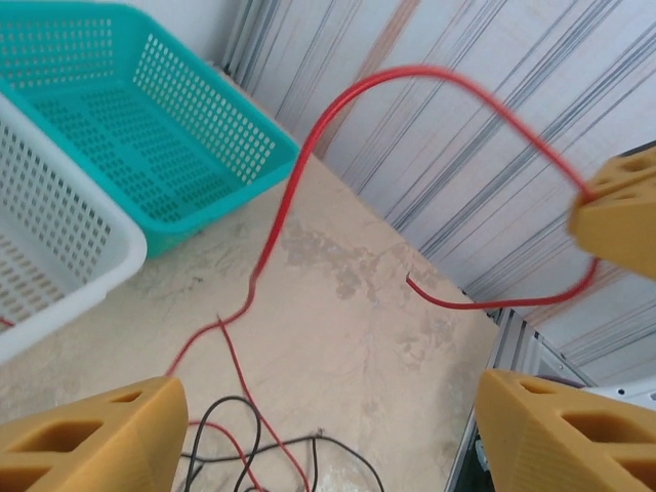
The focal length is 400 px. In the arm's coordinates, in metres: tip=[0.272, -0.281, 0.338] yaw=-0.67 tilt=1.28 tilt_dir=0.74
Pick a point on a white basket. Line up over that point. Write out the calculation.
White basket: pixel (72, 245)
Going straight down, the gripper lands: below the picture
Offset right in the picture ~ -0.132 m
Offset up in the picture ~ 0.218 m
Picture right, in the arm's axes = (cos(yaw), sin(yaw)) = (cos(-0.67), sin(-0.67)) = (0.784, -0.621)
Picture up, in the arm's axes = (-sin(yaw), cos(yaw)) = (0.621, 0.784)
Move = offset right * picture right + offset up * picture up = -0.132 * (0.784, -0.621) + 0.218 * (0.621, 0.784) = (0.032, 0.253) m
Goal = tip + move = (0.272, -0.281) + (0.032, 0.253) = (0.304, -0.028) m
Distance to move = sqrt(0.032**2 + 0.253**2) = 0.255 m
Already lined up (within 0.02 m)? 0.255 >= 0.02, so no
